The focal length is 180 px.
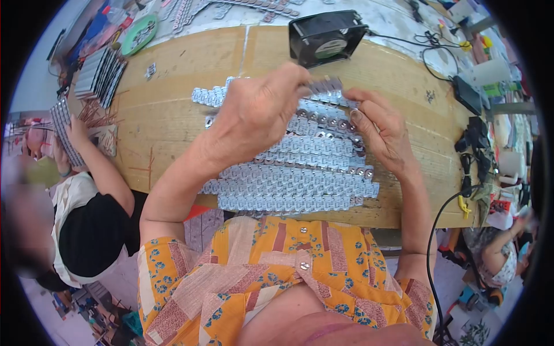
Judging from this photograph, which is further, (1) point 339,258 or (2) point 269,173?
(2) point 269,173

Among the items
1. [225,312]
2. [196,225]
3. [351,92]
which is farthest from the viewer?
[196,225]

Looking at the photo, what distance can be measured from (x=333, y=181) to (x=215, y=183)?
0.218 metres

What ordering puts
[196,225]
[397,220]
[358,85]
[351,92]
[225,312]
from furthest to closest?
[196,225] > [397,220] > [358,85] > [351,92] > [225,312]

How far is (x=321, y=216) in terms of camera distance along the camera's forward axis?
33.2 centimetres

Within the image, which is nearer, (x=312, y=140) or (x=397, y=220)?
(x=312, y=140)

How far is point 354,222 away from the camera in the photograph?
1.073 feet

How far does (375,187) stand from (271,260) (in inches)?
8.81

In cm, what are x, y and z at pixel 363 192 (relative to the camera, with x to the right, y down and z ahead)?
(16.4, 2.1, 29.7)

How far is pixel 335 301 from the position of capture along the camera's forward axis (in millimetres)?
147

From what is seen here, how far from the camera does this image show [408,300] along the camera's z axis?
0.491 ft

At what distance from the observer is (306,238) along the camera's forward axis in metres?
0.287

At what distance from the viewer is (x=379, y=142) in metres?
0.203

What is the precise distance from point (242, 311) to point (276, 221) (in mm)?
185

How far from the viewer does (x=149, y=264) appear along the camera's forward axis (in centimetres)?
18.6

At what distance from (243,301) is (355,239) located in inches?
8.12

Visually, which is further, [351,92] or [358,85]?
[358,85]

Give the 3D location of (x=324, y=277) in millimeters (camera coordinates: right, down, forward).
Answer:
(65, 126, 199)

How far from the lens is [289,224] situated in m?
0.317

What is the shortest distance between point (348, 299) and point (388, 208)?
0.813 feet

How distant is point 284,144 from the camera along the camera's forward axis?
28.8 centimetres

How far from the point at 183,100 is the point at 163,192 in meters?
0.211

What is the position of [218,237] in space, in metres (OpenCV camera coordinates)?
(-0.089, 0.089, 0.260)
